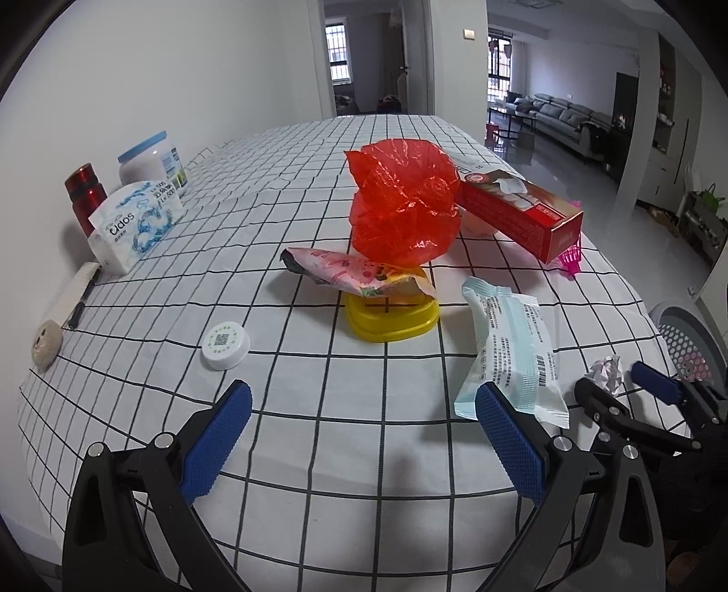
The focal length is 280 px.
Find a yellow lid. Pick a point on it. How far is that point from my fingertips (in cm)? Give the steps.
Where the fingertips would meet: at (363, 377), depth ≈ 13.1 cm
Yellow lid: at (391, 319), depth ≈ 18.8 cm
Ahead = object depth - fingertip depth = 18.8 - 13.1 = 5.7 cm
Right of the fingertips ≈ 1.9 cm
Down from the fingertips ≈ -2.5 cm
Straight-line distance = sqrt(ahead^2 + right^2 + down^2) = sqrt(5.7^2 + 1.9^2 + (-2.5)^2) = 6.5 cm
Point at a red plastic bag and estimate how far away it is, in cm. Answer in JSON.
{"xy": [403, 205], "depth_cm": 17.1}
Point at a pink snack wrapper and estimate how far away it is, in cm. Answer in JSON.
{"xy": [355, 271], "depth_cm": 19.8}
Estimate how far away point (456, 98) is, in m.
1.589
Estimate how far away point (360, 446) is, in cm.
14.5
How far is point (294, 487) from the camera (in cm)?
12.9
